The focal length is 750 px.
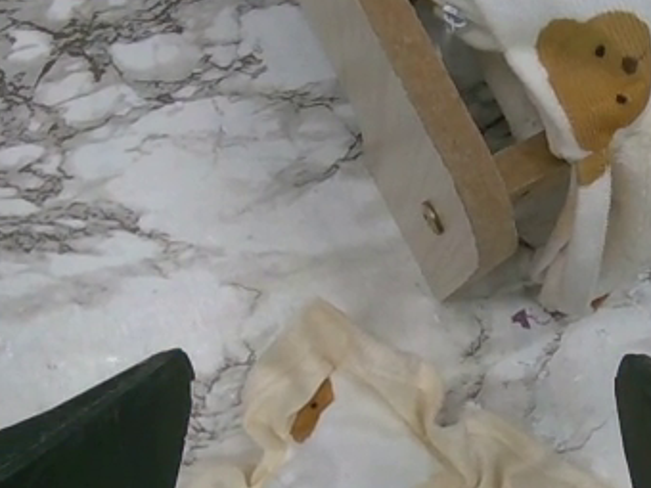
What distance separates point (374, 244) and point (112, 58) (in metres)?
0.15

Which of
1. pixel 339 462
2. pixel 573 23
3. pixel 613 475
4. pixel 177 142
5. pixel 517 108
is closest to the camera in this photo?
pixel 573 23

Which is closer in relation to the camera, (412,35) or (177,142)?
(412,35)

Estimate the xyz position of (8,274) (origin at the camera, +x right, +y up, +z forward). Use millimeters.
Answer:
(-136, -14, 347)

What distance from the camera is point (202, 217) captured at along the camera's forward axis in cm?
34.6

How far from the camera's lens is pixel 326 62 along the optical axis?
35.5 cm

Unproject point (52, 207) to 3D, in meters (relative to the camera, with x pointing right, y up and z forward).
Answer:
(-0.118, 0.016, 0.351)

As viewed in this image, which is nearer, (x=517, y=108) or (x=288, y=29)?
(x=517, y=108)

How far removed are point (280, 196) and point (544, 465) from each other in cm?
16.4

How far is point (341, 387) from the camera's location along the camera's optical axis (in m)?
0.29

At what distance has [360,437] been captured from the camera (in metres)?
0.28

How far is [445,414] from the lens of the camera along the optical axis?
0.33m

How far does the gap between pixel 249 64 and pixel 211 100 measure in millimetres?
24

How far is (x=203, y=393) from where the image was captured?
33.4cm

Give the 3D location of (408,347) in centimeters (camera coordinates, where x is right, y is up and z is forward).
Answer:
(3.8, -4.6, 33.2)

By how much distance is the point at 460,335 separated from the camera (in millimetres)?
332

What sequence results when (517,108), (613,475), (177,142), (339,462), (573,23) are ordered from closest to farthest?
(573,23)
(517,108)
(339,462)
(613,475)
(177,142)

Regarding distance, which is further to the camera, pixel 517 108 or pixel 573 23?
pixel 517 108

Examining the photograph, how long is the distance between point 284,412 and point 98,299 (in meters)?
0.10

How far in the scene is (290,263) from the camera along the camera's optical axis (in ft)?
1.12

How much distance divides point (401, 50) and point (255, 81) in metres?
0.17

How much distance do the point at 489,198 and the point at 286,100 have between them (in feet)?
0.58

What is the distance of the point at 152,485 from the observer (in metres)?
0.13
